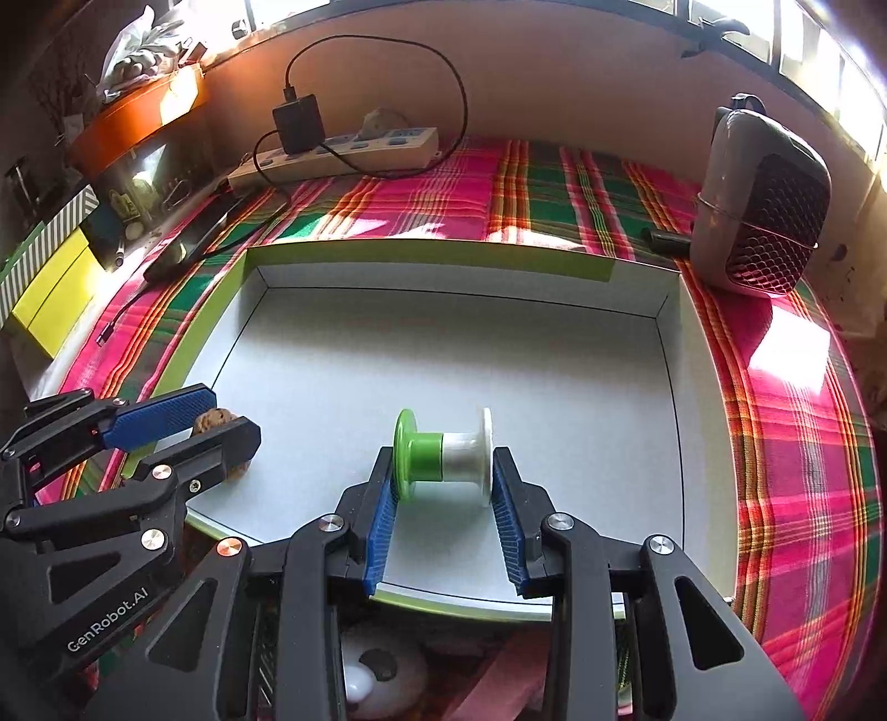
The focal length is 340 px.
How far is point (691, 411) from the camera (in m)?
0.12
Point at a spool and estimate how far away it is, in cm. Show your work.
Location: (423, 456)
Endpoints: (393, 456), (492, 456)
Size in the image = 492 − 393 = 99 px
Physical size ≈ 2.9 cm
Depth = focal length × physical size ÷ size in the image = 340 × 2.9 ÷ 99 = 10.0 cm
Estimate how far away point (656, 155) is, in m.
0.29
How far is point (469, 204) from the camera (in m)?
0.24
